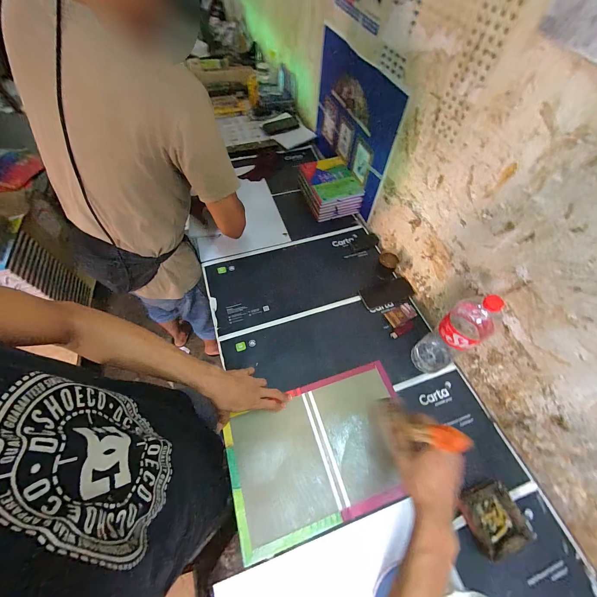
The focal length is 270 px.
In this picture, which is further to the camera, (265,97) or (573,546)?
(265,97)

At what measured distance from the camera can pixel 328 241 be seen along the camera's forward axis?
1011 mm

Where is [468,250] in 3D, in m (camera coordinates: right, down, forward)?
(0.412, -0.115, 0.640)

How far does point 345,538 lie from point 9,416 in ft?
2.02

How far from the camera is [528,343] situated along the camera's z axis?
1.829ft

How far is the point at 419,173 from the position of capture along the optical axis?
735 mm

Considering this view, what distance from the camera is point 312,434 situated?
54.2cm

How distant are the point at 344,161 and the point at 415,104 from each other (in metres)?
0.43

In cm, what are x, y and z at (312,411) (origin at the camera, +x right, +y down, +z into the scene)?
(3.1, 24.0, 56.2)

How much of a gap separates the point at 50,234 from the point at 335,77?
6.076 ft

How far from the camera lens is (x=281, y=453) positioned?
0.53 metres

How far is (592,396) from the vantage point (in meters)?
0.47

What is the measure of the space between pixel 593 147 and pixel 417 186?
382 mm

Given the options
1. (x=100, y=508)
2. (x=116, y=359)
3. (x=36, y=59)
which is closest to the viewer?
(x=100, y=508)

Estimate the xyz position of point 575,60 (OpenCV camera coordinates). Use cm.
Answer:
(40.7, -34.9, 38.9)

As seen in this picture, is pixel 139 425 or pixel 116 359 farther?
pixel 116 359

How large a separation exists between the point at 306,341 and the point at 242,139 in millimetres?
1076

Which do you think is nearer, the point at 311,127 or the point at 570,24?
the point at 570,24

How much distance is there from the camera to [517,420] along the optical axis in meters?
0.63

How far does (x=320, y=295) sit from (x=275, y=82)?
1.58 m

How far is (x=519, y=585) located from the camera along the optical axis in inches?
20.07

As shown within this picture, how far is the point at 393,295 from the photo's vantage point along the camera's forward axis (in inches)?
34.04

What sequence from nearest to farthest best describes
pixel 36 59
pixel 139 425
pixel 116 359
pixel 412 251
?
pixel 139 425 → pixel 116 359 → pixel 36 59 → pixel 412 251
